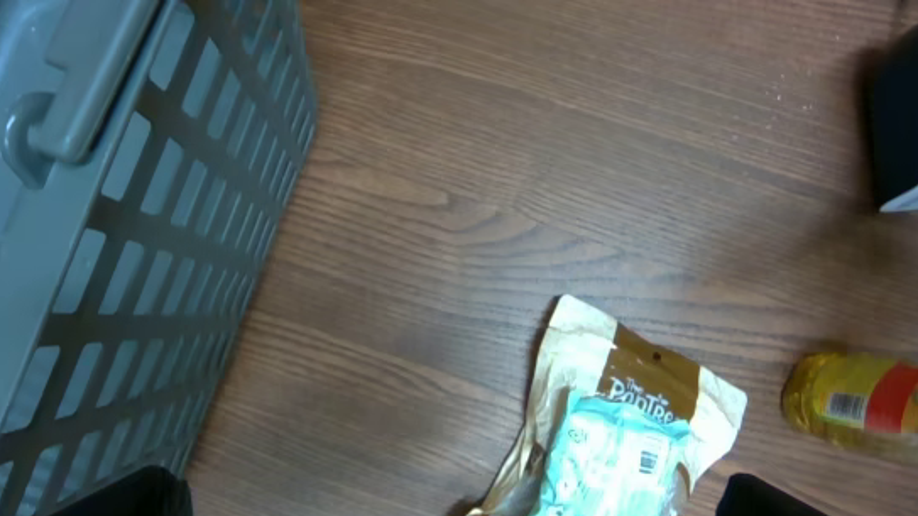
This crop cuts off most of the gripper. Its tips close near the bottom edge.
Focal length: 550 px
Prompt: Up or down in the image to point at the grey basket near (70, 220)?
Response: up

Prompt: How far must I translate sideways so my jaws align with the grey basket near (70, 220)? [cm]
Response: left by 9.5

